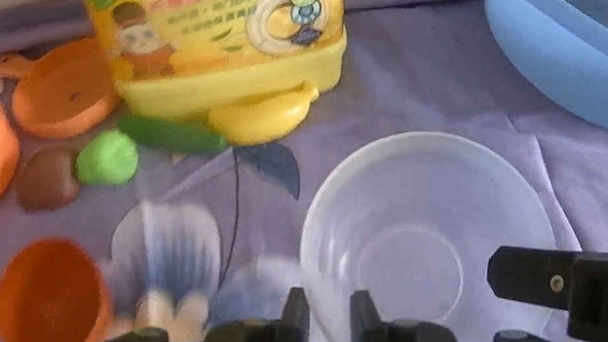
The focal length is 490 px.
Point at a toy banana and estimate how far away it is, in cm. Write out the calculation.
Pixel: (263, 112)
Edge pixels: (217, 132), (310, 106)
Size in pixels = sqrt((310 - 217)^2 + (132 - 106)^2) = 97 px
Real size: about 5.9 cm
Depth = focal length * real size / size in pixels = 490 * 5.9 / 97 = 29.8 cm
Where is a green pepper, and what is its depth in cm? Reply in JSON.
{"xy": [170, 136], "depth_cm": 29.1}
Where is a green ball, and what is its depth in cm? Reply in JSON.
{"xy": [105, 166], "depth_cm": 26.6}
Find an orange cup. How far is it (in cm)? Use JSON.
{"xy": [50, 299], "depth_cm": 21.8}
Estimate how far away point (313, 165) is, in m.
0.286
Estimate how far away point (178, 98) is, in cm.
28.6
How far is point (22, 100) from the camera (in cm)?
30.7
